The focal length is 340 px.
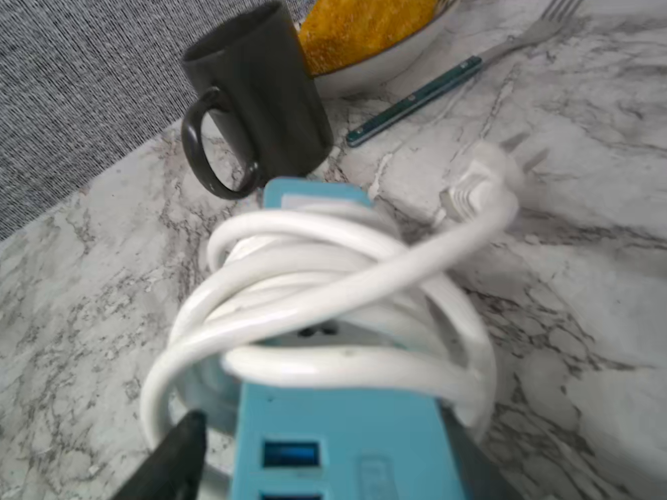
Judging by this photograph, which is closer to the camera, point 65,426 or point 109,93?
point 65,426

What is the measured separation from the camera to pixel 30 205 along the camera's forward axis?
481 mm

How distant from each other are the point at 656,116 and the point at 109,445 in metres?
0.337

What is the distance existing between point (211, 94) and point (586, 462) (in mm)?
245

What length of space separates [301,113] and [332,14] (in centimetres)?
11.1

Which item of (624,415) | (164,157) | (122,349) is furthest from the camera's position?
(164,157)

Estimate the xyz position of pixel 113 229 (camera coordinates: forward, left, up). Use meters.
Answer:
(0.337, 0.228, 0.020)

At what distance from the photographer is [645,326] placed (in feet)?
0.426

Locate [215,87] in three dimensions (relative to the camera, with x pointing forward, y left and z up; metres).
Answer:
(0.215, 0.078, 0.099)

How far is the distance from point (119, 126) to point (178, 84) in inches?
4.28

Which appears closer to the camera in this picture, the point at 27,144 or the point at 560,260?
the point at 560,260

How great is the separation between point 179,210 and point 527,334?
0.956 ft

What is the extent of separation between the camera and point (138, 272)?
27.1 cm

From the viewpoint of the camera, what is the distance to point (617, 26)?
0.833 ft

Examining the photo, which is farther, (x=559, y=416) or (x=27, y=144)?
(x=27, y=144)

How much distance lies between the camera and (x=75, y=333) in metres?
0.247

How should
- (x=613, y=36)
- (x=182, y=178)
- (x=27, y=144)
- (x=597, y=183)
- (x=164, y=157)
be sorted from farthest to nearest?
(x=27, y=144) > (x=164, y=157) > (x=182, y=178) > (x=613, y=36) > (x=597, y=183)

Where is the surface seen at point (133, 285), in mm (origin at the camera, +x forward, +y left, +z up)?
(260, 159, -26)

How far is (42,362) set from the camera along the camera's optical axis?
9.38 inches

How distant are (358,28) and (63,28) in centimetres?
40.7

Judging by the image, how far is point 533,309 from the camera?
0.147m

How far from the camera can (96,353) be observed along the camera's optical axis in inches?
8.85

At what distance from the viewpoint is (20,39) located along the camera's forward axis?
399 mm
